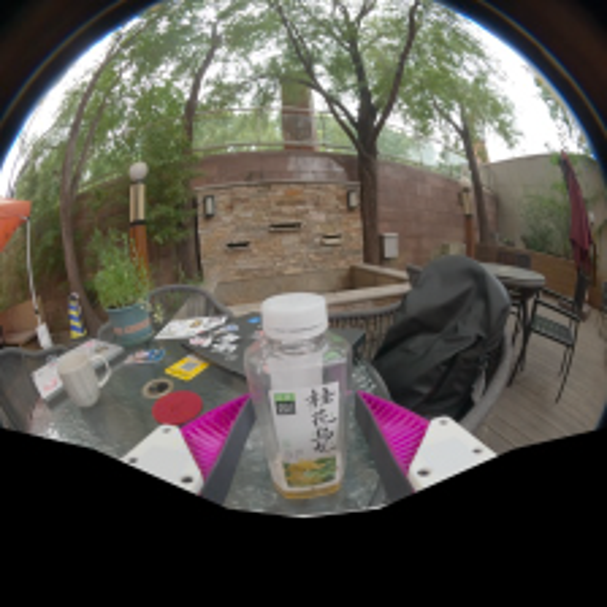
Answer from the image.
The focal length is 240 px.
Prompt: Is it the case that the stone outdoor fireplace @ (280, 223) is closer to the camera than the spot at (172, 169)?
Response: no

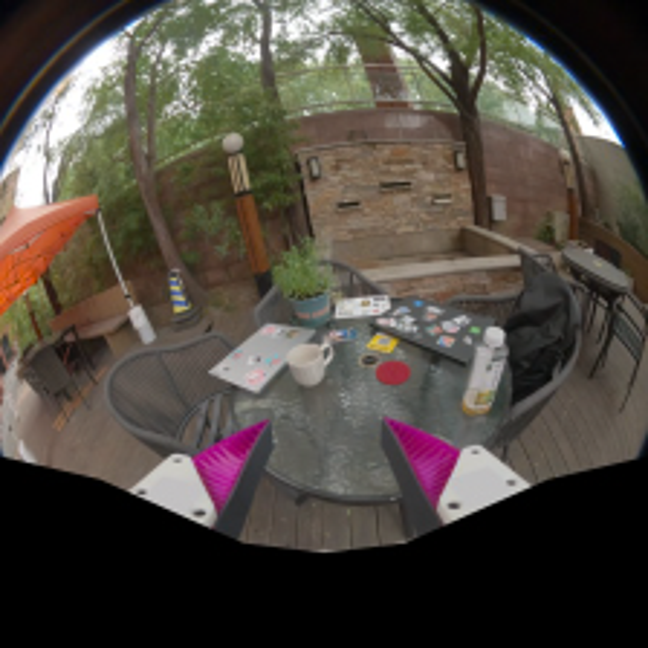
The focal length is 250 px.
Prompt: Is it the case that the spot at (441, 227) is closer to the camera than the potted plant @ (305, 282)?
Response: no

